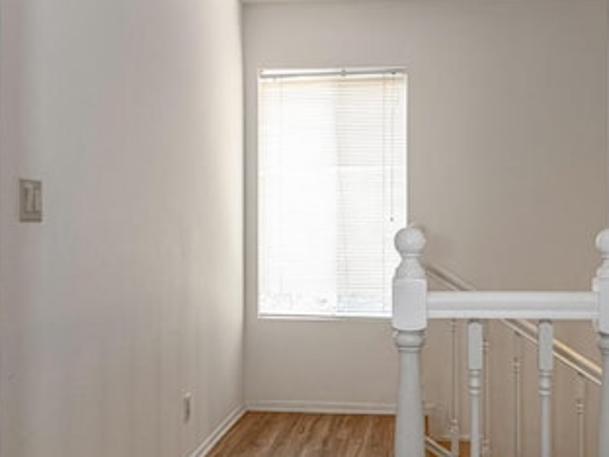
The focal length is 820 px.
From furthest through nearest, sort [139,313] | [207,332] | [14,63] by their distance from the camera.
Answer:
1. [207,332]
2. [139,313]
3. [14,63]

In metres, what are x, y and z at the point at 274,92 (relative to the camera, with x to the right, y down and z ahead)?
(-0.19, -0.85, 5.22)

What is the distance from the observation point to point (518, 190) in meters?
4.98

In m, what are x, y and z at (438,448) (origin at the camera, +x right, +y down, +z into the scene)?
(0.55, 0.90, 3.29)

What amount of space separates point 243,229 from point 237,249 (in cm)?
20

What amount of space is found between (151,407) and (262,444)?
3.94ft

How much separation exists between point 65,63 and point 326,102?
275cm

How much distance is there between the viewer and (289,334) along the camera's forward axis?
5128mm

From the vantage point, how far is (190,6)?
4018 mm

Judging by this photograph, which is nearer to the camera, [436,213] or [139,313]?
[139,313]

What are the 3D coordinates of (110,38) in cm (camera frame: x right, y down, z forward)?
(-69, -67, 297)

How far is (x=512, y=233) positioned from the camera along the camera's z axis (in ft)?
16.3

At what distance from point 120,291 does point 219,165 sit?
1650mm

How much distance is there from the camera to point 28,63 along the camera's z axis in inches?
92.2

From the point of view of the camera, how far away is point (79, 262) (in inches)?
104

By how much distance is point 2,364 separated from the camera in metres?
2.16

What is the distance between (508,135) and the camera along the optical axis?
196 inches

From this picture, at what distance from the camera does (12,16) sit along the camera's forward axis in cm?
226

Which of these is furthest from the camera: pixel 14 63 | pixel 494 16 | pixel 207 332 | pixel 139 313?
pixel 494 16

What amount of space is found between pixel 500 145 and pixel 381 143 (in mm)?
728

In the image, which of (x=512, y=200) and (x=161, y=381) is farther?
(x=512, y=200)

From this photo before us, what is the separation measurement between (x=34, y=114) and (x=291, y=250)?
2922mm

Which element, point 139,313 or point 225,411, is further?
point 225,411
